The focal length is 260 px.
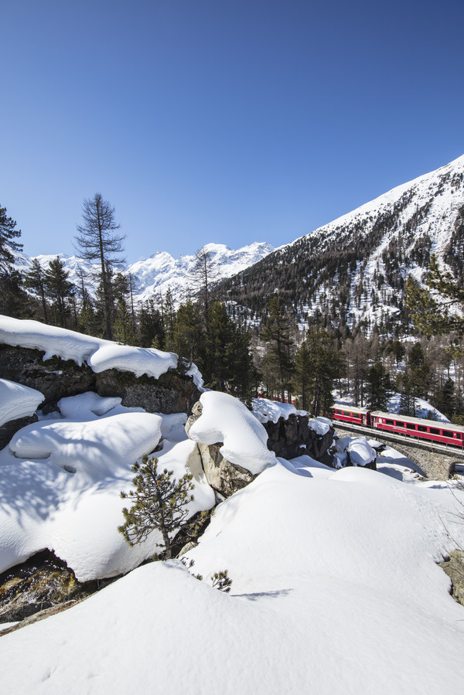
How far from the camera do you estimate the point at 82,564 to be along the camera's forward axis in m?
6.04

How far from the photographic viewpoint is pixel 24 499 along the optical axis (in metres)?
6.93

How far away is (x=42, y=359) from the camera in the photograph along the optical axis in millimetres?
11430

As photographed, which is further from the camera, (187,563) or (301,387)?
(301,387)

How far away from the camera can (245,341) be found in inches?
842

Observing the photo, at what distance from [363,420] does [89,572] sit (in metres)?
37.4

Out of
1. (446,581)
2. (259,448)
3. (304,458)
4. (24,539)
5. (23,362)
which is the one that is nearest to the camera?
(446,581)

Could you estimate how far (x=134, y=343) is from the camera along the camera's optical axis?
77.4ft

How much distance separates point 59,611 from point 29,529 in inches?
143

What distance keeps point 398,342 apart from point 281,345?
69.8 meters

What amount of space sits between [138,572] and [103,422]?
21.9ft

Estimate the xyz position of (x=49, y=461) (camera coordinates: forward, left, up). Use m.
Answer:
(8.04, 5.71, -3.57)

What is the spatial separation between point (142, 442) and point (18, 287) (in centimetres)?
2133

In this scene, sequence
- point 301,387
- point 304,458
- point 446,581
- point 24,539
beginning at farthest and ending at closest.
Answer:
1. point 301,387
2. point 304,458
3. point 24,539
4. point 446,581

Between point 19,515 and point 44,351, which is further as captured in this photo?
point 44,351

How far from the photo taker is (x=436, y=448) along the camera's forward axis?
2628 centimetres

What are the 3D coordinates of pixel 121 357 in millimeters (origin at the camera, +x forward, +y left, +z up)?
(12555, 5398, -492)

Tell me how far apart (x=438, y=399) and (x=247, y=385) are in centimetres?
4637

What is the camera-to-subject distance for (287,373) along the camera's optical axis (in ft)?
92.0

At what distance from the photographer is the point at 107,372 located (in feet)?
40.7

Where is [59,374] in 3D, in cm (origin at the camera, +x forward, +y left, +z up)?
(1151, 776, -122)

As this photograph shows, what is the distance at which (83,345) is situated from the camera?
40.6 ft

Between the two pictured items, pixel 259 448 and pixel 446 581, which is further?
pixel 259 448
